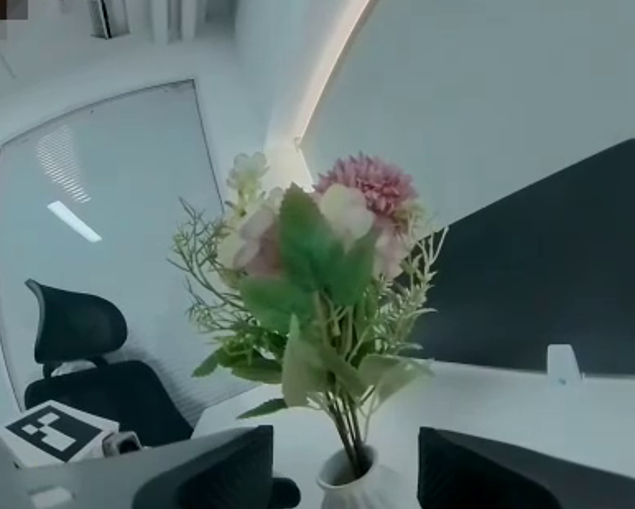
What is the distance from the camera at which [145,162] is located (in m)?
1.033

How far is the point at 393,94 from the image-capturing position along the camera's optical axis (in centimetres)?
59.4

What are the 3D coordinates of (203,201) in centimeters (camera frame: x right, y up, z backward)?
(-49.0, 23.6, -106.0)

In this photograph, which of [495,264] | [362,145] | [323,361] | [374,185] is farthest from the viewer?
[362,145]

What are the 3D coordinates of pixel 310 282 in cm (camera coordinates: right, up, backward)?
(-0.3, -1.2, -10.6)

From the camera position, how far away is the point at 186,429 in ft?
1.894

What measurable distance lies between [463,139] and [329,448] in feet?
2.031

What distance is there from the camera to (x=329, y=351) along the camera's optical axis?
0.360ft

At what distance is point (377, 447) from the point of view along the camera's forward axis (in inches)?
10.17

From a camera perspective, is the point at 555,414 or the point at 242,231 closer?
the point at 242,231

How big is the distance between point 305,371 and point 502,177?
492mm

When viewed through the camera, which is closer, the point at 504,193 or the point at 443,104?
the point at 504,193

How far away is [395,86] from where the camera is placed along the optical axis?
22.86 inches

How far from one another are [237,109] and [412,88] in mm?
978

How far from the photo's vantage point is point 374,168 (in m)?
0.139

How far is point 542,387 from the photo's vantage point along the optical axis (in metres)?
0.213

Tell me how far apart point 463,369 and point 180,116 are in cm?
152.9

